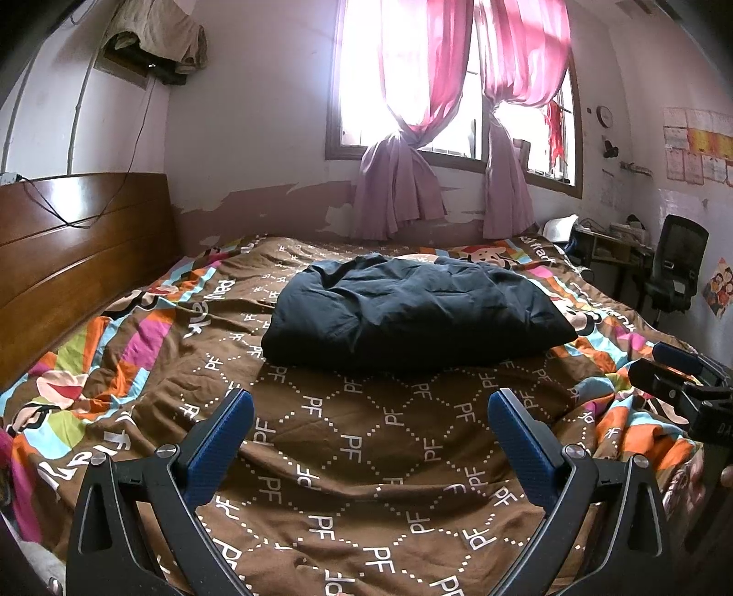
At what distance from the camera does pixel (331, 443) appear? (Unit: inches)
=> 11.8 inches
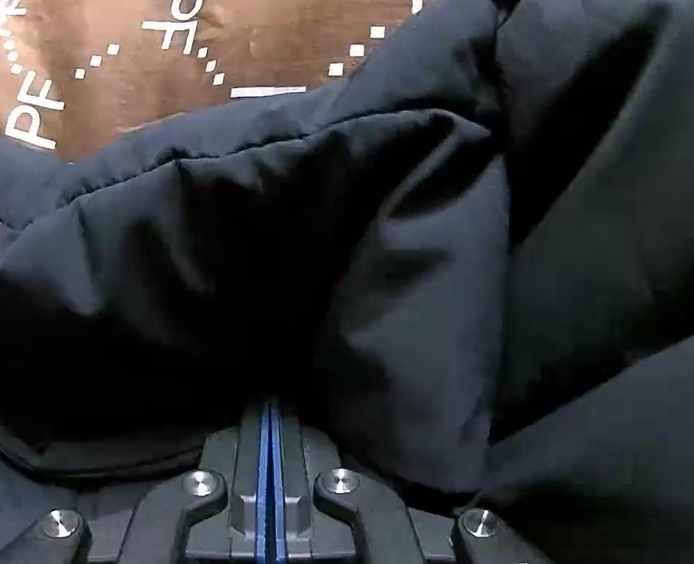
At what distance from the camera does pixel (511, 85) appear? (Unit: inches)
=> 3.0 inches
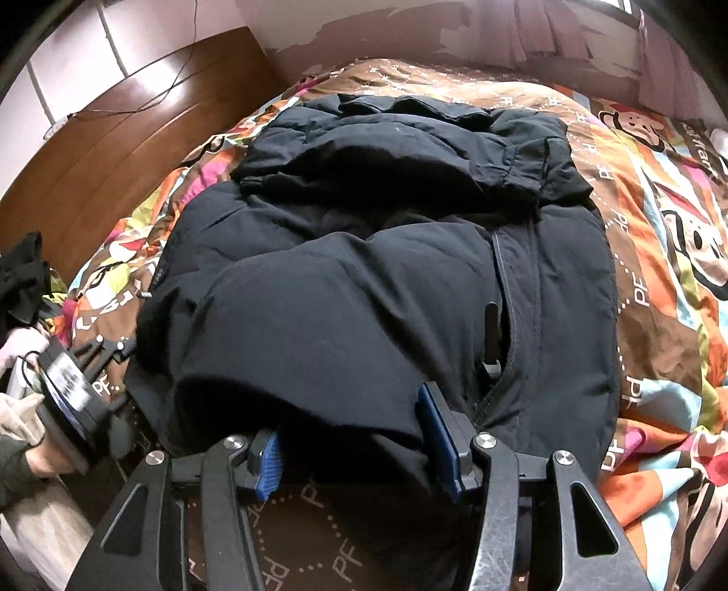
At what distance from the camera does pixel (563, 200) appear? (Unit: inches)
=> 8.2 inches
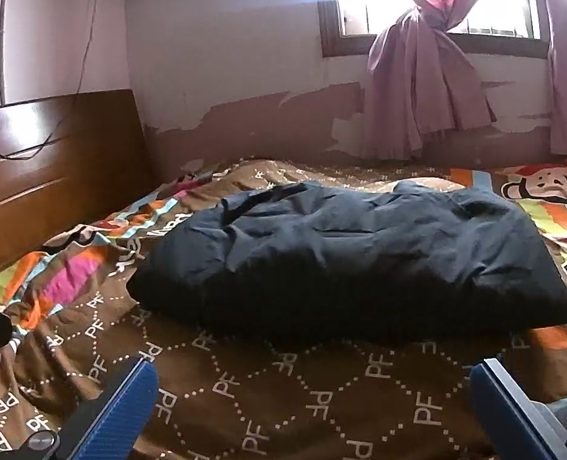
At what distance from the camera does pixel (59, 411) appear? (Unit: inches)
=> 13.9 inches
